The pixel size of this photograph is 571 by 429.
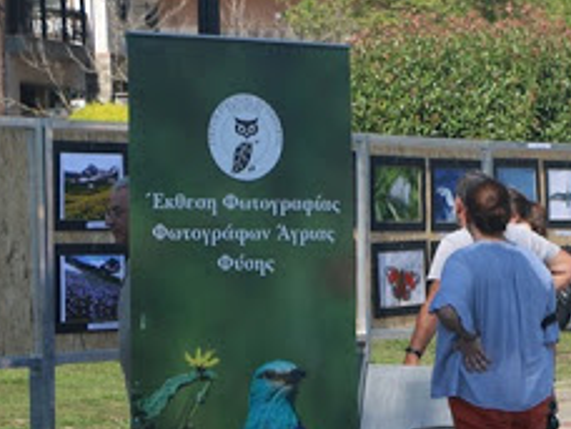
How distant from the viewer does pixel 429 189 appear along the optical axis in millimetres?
12628

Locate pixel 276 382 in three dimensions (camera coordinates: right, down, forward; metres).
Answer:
(-0.03, 0.53, 6.88)

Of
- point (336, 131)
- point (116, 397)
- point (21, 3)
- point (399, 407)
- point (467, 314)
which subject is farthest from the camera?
point (21, 3)

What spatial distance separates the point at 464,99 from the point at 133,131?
2012 centimetres

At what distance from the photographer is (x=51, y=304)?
10.6 meters

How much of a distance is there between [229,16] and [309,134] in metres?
45.2

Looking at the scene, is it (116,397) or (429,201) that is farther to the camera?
(116,397)

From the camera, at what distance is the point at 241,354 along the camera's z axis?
6813mm

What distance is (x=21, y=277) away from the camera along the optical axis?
1060cm

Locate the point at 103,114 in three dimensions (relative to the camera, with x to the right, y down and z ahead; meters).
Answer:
(-2.82, -1.55, 34.35)

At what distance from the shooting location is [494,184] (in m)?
8.71

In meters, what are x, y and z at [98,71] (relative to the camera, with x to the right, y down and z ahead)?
(-4.59, -3.52, 54.64)

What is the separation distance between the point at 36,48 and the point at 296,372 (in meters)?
47.3

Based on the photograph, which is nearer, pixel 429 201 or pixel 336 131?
pixel 336 131

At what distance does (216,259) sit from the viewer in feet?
22.3

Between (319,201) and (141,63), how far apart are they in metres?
0.76

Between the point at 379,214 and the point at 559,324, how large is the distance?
4.56 feet

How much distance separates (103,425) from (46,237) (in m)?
6.95

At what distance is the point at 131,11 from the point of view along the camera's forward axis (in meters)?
56.5

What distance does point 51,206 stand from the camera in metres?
10.6

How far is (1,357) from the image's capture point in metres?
10.5

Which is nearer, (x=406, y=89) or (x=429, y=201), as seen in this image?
(x=429, y=201)

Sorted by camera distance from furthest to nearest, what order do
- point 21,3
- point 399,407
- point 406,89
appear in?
1. point 21,3
2. point 406,89
3. point 399,407
